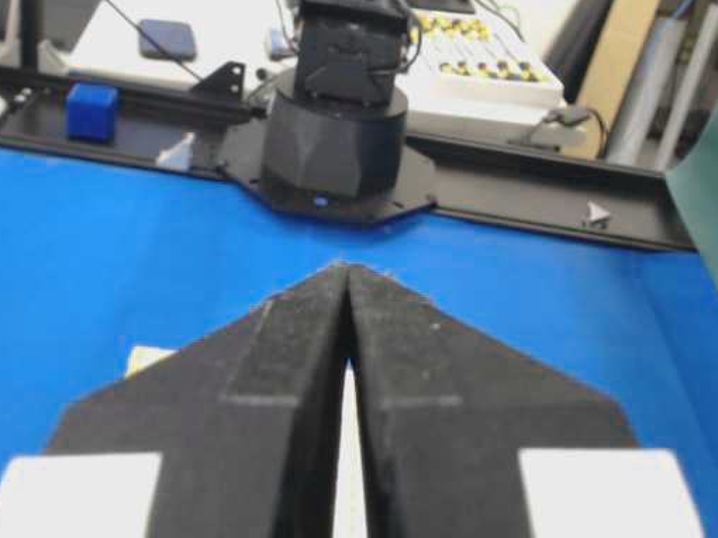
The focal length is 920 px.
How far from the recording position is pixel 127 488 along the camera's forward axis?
0.245 feet

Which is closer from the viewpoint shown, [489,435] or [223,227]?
[489,435]

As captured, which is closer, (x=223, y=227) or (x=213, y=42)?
(x=223, y=227)

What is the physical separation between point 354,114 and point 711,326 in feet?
1.061

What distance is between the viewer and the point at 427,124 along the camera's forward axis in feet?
3.386

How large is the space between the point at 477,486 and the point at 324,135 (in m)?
0.685

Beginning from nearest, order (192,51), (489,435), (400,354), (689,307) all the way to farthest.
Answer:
(489,435), (400,354), (689,307), (192,51)

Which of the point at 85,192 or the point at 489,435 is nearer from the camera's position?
the point at 489,435

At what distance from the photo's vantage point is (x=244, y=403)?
89mm

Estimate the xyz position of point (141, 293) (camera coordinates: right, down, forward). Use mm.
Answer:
(-153, 17, 644)

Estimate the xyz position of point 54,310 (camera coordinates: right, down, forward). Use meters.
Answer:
(-0.203, 0.028, 0.610)

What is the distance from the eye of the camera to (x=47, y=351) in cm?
57.3

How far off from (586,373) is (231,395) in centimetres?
59.0

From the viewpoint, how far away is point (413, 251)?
2.497 ft

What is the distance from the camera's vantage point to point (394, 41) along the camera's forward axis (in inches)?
28.21

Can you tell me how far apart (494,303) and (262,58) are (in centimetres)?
49.6

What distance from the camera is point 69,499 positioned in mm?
73

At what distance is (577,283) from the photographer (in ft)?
2.491

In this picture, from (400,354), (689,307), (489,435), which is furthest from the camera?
(689,307)

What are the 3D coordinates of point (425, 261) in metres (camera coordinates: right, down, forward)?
(0.055, -0.006, 0.750)

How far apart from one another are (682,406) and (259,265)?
1.058 feet

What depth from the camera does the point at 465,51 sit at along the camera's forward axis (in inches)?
45.85

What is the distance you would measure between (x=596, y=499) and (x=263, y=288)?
604 millimetres
